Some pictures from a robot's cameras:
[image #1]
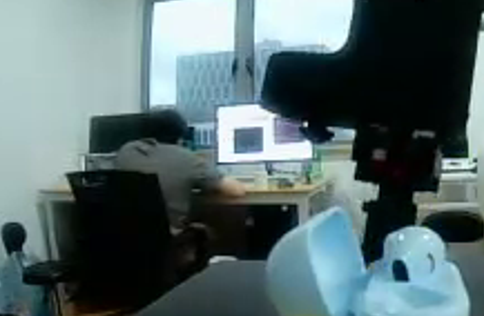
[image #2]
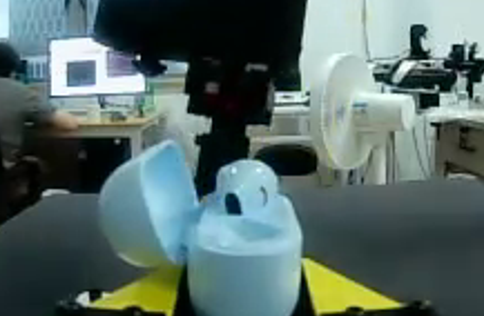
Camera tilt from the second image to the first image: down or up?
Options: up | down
up
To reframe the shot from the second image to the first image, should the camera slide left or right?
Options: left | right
left
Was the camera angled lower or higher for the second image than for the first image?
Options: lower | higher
lower
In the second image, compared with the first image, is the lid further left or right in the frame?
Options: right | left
left
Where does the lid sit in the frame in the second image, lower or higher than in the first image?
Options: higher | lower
higher
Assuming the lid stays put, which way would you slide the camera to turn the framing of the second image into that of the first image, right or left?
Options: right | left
left
